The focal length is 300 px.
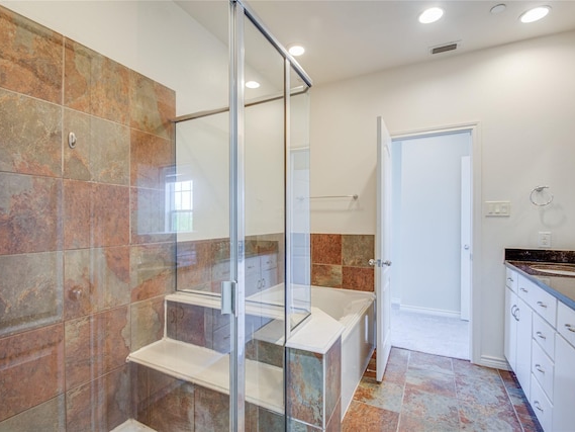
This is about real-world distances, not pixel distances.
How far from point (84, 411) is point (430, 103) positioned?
10.9 ft

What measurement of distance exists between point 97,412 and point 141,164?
137cm

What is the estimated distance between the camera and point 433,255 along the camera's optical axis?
155 inches

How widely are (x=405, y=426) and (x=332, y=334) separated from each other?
2.65ft

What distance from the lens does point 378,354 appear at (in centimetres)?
224

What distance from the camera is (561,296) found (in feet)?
4.57

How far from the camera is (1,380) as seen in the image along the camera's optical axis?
1.15 m

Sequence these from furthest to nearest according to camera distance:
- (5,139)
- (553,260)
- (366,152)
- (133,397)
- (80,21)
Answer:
(366,152) > (553,260) > (133,397) > (80,21) > (5,139)

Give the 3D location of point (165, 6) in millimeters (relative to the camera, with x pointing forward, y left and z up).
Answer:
(1897, 799, 1362)

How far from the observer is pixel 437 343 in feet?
9.80

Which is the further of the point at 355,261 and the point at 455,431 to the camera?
the point at 355,261

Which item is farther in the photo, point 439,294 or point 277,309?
point 439,294

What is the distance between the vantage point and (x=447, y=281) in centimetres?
385

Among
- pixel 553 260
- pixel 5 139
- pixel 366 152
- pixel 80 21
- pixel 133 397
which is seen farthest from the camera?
pixel 366 152

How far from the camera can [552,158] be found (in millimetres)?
2373

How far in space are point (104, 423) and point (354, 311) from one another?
182 centimetres

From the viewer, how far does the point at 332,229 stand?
3.07m

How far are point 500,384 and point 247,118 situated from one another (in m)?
2.62

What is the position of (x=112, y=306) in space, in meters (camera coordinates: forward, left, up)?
(1.62, 0.98, -0.50)

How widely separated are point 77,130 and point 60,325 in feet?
3.11

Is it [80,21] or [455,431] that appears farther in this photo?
[455,431]

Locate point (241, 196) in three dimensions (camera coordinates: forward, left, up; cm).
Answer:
(137, 22, 9)

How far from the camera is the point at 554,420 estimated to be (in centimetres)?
149
